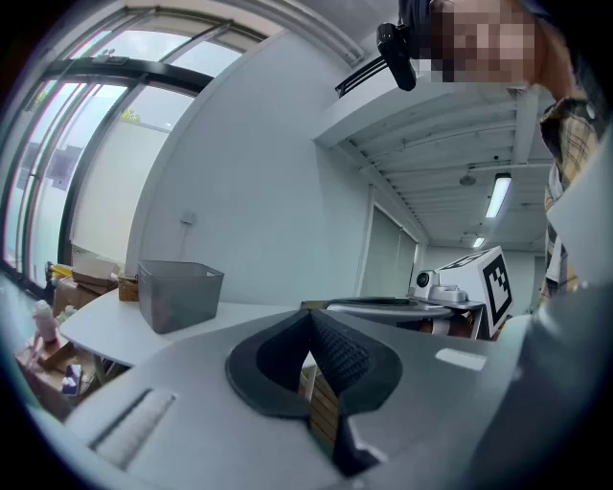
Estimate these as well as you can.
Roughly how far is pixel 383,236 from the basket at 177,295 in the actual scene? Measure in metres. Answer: 3.03
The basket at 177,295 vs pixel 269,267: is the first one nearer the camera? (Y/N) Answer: Y
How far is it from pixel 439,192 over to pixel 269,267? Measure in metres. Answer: 2.86
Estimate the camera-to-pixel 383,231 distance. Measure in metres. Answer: 2.67
